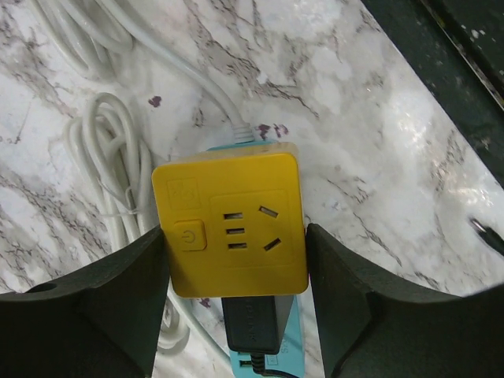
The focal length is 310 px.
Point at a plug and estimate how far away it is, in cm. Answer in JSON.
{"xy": [230, 210], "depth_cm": 11.9}
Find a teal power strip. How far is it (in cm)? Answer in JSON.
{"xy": [289, 360], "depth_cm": 19.3}
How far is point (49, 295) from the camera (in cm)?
6.5
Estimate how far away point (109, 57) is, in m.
0.215
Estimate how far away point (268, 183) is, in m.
0.115
